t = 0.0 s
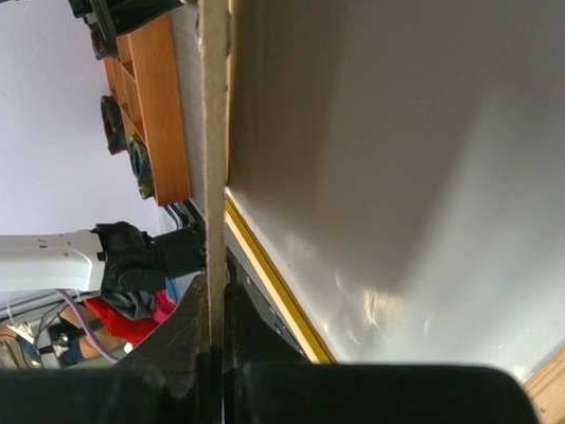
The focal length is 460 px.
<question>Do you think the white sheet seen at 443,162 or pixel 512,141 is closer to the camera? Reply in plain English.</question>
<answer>That would be pixel 512,141.</answer>
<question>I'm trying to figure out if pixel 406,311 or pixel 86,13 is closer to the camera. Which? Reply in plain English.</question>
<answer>Pixel 406,311 is the nearer one.</answer>
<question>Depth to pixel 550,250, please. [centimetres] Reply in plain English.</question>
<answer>Pixel 550,250 sits about 17.5 cm away.</answer>
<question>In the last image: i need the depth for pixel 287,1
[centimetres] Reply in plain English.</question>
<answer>About 28.6 cm.</answer>
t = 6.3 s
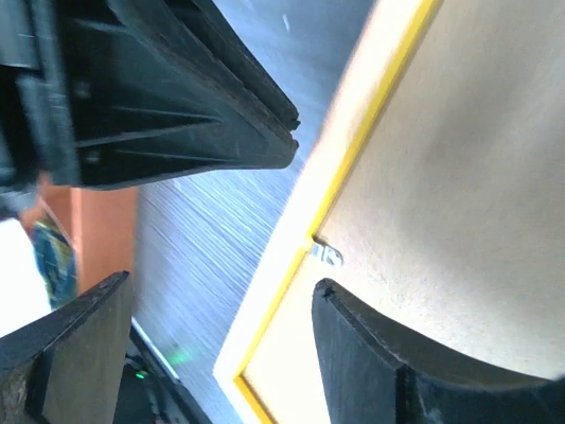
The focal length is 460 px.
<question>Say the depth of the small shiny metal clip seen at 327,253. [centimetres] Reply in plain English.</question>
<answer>20.3 cm.</answer>
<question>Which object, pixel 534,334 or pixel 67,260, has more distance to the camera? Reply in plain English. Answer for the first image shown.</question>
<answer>It would be pixel 67,260.</answer>
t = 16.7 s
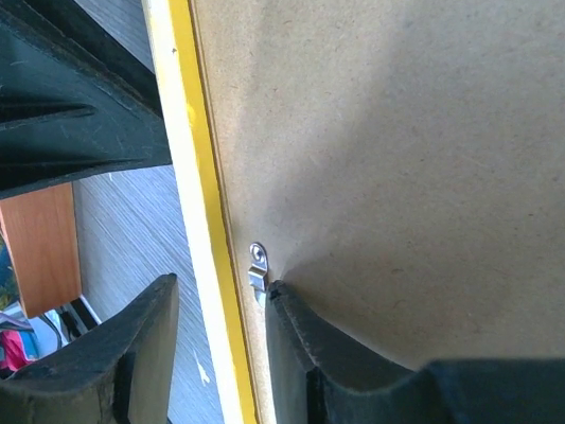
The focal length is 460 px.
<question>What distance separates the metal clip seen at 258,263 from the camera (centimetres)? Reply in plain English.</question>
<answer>Its depth is about 15.3 cm.</answer>
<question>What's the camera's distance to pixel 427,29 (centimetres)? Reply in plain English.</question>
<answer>It's 9.0 cm away.</answer>
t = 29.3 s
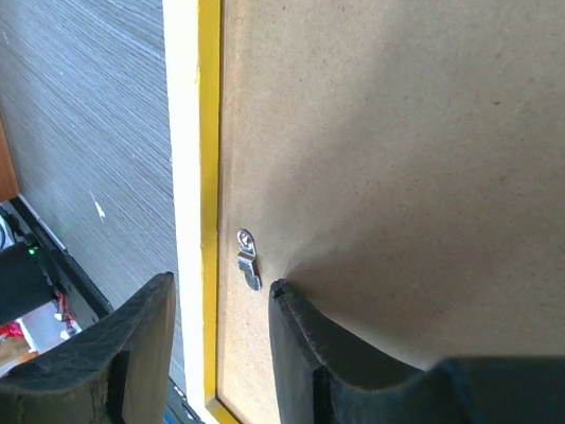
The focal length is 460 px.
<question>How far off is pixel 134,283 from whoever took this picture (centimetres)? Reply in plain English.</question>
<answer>28.2 cm or so.</answer>
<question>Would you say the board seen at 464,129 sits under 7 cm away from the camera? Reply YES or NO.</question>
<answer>NO</answer>
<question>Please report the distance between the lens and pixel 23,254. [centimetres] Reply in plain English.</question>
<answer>37.8 cm.</answer>
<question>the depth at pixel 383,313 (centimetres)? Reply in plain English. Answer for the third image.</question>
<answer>12.1 cm from the camera.</answer>
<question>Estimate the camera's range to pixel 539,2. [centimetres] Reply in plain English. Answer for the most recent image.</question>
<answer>7.7 cm.</answer>
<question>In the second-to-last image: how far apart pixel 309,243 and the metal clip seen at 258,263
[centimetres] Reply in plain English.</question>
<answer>Estimated: 2.7 cm.</answer>
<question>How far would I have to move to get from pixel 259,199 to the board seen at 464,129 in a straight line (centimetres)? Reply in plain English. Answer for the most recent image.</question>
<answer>Roughly 6.6 cm in a straight line.</answer>
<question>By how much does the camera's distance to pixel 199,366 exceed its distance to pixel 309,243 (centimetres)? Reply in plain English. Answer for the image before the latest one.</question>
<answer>Pixel 199,366 is 11.5 cm farther back.</answer>
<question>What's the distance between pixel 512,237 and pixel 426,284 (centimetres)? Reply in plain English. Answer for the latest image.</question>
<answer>Best guess: 2.4 cm.</answer>
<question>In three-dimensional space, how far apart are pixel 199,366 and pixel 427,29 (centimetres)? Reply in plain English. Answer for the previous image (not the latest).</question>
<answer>Looks like 21.0 cm.</answer>
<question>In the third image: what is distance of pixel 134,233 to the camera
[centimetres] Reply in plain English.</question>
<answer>About 25.2 cm from the camera.</answer>
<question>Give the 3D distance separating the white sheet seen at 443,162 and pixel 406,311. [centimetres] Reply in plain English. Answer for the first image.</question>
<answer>That's roughly 9.2 cm.</answer>
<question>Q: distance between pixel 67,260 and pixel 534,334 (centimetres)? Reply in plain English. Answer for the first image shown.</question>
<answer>Around 45.6 cm, point to point.</answer>
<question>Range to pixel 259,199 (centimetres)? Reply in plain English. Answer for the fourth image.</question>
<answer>14.2 cm.</answer>
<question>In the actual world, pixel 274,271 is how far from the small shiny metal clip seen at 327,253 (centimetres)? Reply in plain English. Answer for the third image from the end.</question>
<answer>My estimate is 3.2 cm.</answer>
